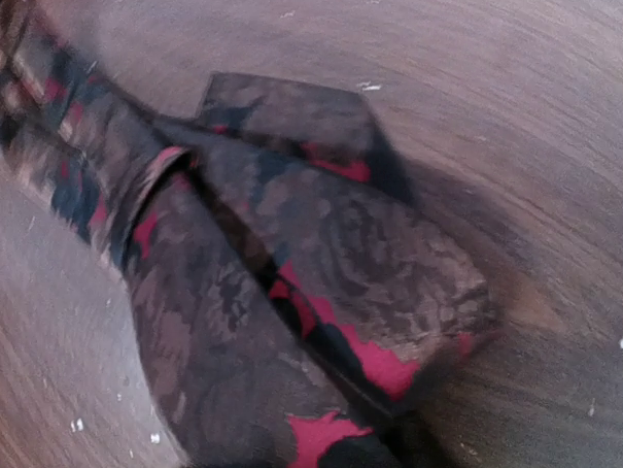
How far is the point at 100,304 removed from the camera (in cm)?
13.3

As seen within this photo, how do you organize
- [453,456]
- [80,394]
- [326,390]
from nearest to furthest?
[326,390], [453,456], [80,394]

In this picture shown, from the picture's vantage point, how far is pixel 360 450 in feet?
0.210

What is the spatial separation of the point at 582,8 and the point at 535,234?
0.372 feet

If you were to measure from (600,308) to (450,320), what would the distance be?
61 millimetres

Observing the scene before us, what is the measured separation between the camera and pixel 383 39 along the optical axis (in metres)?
0.120

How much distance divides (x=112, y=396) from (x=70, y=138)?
0.421 feet

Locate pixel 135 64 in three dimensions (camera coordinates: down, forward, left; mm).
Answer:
(-87, 150, 91)

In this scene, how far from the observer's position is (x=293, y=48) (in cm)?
12.8

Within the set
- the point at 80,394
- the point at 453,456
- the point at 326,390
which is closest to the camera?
the point at 326,390

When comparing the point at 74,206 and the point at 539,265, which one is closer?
the point at 539,265

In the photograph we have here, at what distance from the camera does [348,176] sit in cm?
11.5

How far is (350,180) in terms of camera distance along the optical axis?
0.344ft

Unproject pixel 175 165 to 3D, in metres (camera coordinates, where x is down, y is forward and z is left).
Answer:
(-0.025, 0.118, 0.049)

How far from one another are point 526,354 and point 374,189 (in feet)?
0.240

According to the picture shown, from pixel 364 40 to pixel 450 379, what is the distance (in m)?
0.126

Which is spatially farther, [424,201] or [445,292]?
[424,201]

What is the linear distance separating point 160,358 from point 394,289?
0.067 meters

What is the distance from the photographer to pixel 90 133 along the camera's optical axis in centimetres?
14.2

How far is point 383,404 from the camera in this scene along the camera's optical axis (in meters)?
0.081

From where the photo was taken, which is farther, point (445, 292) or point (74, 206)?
point (74, 206)

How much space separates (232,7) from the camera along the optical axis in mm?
140

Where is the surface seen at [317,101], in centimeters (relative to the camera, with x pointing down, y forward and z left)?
(-4.8, 12.2, -0.2)
